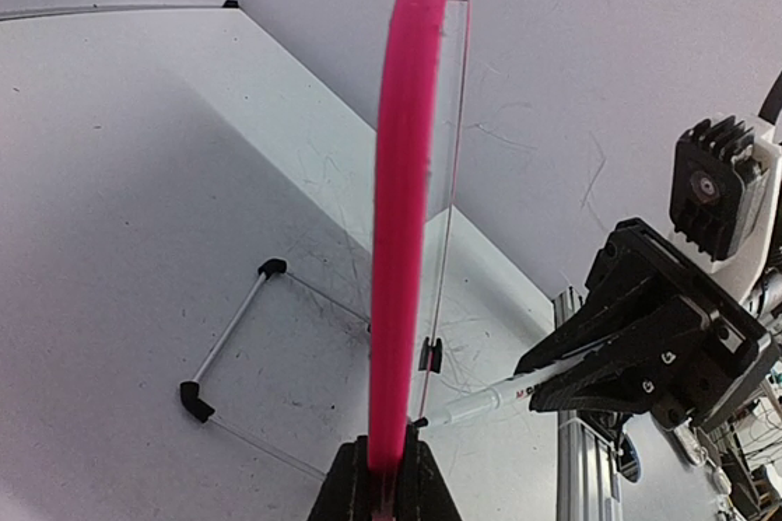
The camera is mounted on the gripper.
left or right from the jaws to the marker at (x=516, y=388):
right
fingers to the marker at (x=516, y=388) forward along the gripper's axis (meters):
0.07
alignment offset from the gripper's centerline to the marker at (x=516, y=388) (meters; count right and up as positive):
[0.05, -0.05]
